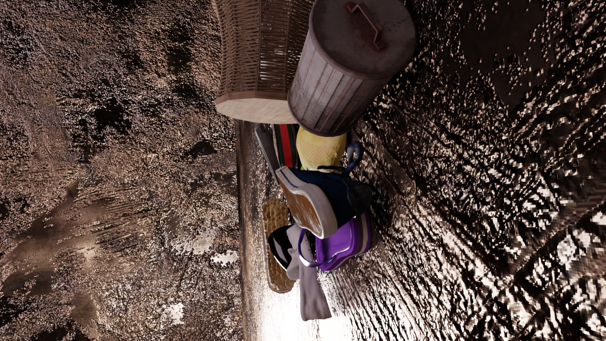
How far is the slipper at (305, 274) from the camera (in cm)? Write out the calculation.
Edge pixels: (288, 228), (318, 319)
Actual span across the view ≈ 21.0 cm
Span in pixels = sqrt((318 - 288)^2 + (319 - 228)^2) = 96 px
Focal length ≈ 430 px
Distance = focal length * actual span / span in pixels = 430 * 21.0 / 96 = 94.1 cm
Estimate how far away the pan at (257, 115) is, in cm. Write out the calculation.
Edge pixels: (273, 72), (273, 178)
Actual span across the view ≈ 29.9 cm
Span in pixels = 178 - 72 = 106 px
Distance = focal length * actual span / span in pixels = 430 * 29.9 / 106 = 121.3 cm
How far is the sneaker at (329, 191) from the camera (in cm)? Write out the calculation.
Edge pixels: (277, 177), (363, 148)
Actual span across the view ≈ 15.2 cm
Span in pixels = sqrt((363 - 277)^2 + (177 - 148)^2) = 91 px
Distance = focal length * actual span / span in pixels = 430 * 15.2 / 91 = 71.8 cm
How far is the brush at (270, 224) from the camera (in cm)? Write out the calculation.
Edge pixels: (273, 197), (281, 293)
Actual span across the view ≈ 27.3 cm
Span in pixels = sqrt((281 - 273)^2 + (293 - 197)^2) = 96 px
Distance = focal length * actual span / span in pixels = 430 * 27.3 / 96 = 122.3 cm
